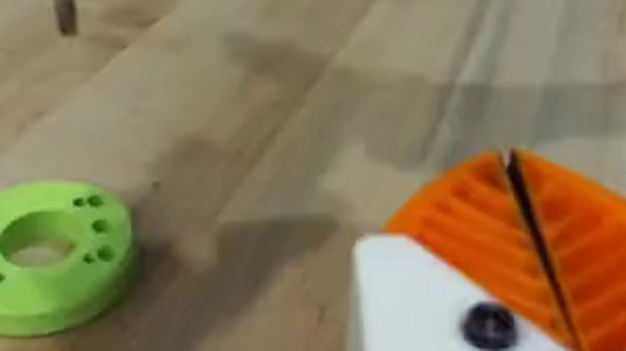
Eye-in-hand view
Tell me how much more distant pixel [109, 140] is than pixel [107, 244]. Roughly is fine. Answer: 9 cm
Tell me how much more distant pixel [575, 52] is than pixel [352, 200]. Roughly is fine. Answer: 15 cm
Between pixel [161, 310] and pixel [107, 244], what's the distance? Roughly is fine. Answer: 4 cm
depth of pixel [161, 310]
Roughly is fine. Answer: 36 cm
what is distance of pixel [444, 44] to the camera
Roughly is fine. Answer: 57 cm
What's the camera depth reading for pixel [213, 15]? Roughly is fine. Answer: 58 cm
